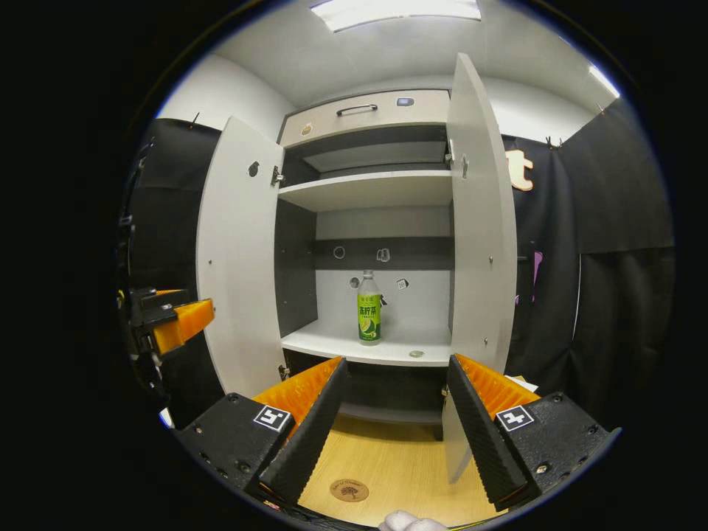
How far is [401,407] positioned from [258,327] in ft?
1.606

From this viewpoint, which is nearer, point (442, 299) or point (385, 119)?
point (385, 119)

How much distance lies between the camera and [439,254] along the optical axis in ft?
2.434

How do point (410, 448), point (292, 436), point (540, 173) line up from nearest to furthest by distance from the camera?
point (292, 436)
point (410, 448)
point (540, 173)

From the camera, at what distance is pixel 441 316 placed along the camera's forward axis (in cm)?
74.6

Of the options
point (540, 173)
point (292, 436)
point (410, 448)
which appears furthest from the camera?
point (540, 173)

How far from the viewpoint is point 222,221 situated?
0.432 meters

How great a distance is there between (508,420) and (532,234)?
3.637ft

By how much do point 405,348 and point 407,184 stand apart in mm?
494

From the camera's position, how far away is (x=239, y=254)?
0.496 m

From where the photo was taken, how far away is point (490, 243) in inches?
8.53

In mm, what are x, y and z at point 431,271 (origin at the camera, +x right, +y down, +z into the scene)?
(272, 20, 754)

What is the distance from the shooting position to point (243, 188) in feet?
1.584

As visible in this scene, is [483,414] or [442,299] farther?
[442,299]

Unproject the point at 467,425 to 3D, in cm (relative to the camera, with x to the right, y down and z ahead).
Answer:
(5.4, 9.4, 7.4)

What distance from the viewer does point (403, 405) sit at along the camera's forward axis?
1.741 ft

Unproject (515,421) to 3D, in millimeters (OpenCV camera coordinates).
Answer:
(59, 69, 45)

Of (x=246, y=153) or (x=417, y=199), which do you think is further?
(x=417, y=199)

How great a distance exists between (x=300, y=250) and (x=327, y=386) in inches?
27.57

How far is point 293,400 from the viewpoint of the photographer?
0.298 feet

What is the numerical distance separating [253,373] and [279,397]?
0.513m

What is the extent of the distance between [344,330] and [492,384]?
0.690 meters

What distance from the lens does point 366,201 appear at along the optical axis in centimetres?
71.1
